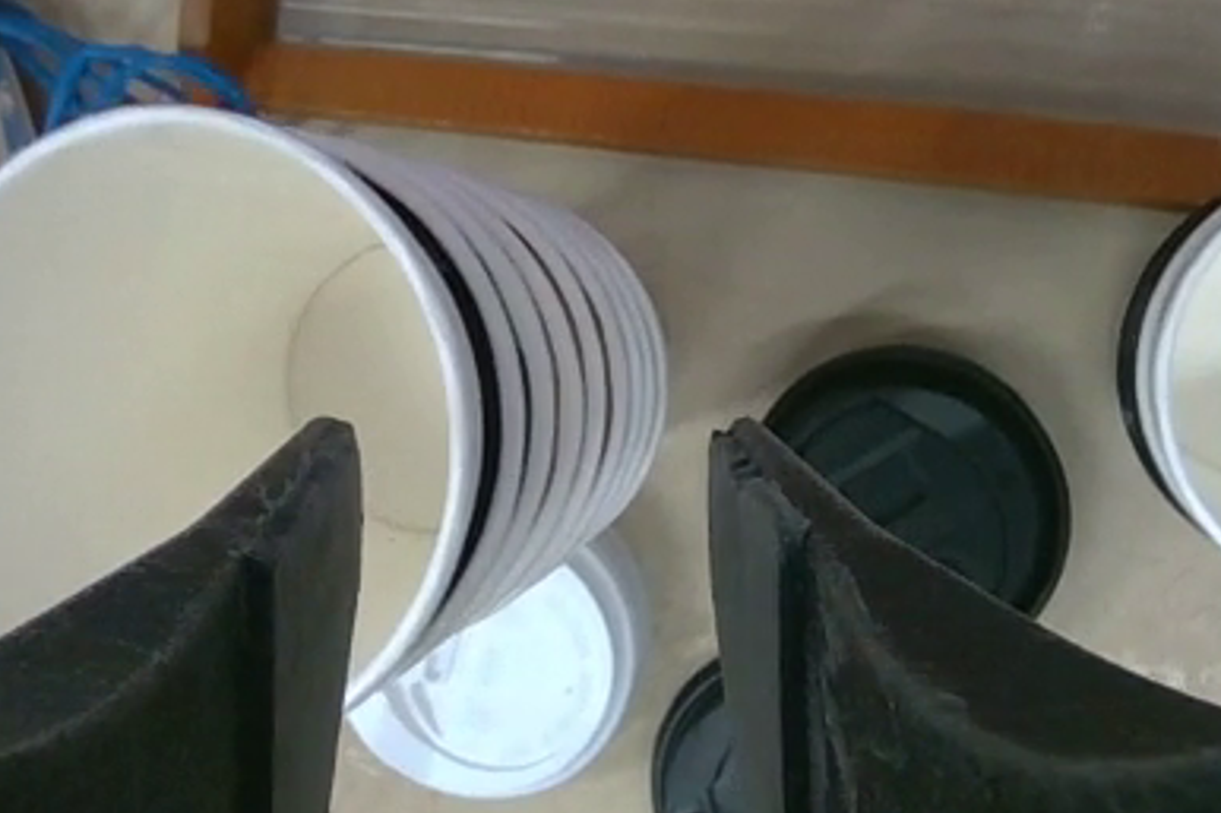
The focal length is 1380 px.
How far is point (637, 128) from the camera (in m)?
0.391
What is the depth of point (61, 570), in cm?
20.6
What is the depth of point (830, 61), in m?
0.399
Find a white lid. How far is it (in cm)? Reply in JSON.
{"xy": [498, 713], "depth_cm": 38.4}
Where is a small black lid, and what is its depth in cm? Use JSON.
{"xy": [899, 419], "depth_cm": 36.4}
